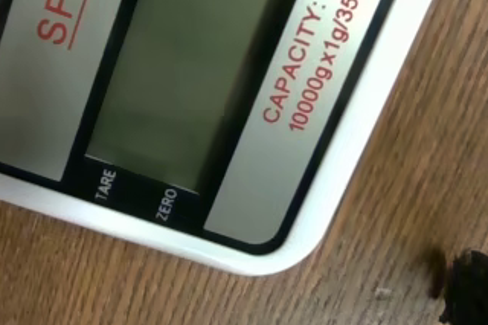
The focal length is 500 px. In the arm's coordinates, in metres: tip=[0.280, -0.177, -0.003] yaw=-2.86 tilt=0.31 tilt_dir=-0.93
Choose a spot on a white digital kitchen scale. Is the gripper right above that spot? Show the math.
White digital kitchen scale: pixel (87, 11)
Going straight down, the gripper lands at: (224, 256)
Gap right in the picture ≈ -0.018 m
Gap up in the picture ≈ 0.050 m
Picture right, in the arm's axes = (cos(yaw), sin(yaw)) = (cos(-2.86), sin(-2.86)) = (-0.961, -0.278)
Picture up, in the arm's axes = (-sin(yaw), cos(yaw)) = (0.278, -0.961)
Move = gap right × picture right + gap up × picture up = -0.018 × (-0.961, -0.278) + 0.050 × (0.278, -0.961) = (0.031, -0.043) m
Goal = tip + move = (0.280, -0.177) + (0.031, -0.043) = (0.311, -0.220) m
Length of the move = √(0.031² + (-0.043)²) = 0.053 m
Lined up (within 0.02 m)? 0.053 ≥ 0.02, so no
